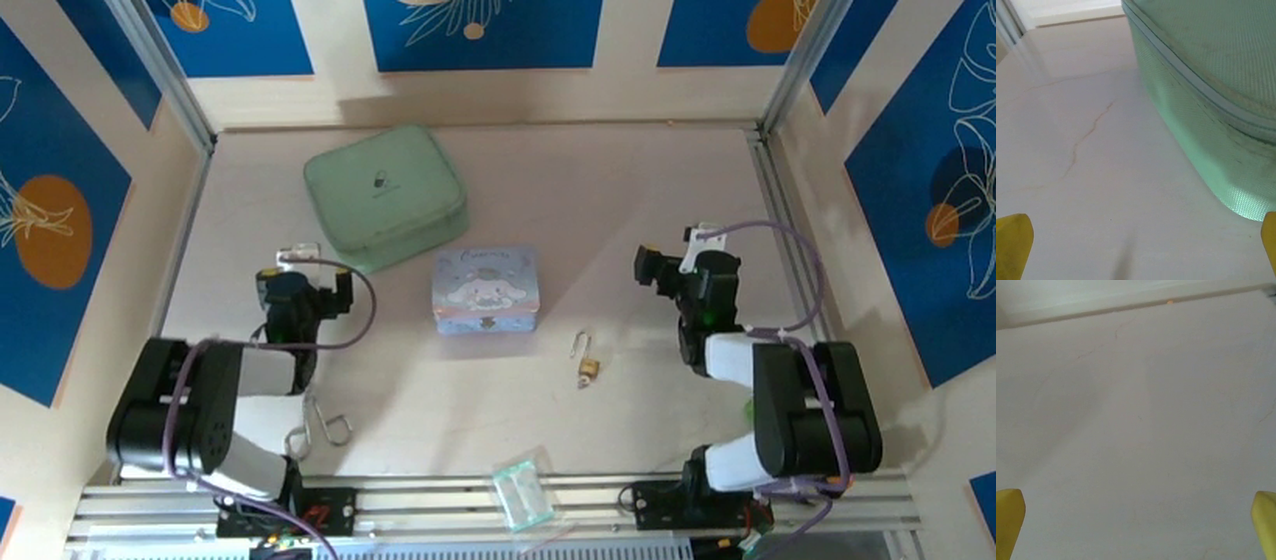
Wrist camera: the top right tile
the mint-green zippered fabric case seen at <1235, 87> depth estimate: 10 centimetres
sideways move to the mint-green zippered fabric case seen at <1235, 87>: Right: 4 centimetres
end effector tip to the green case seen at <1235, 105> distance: 6 centimetres
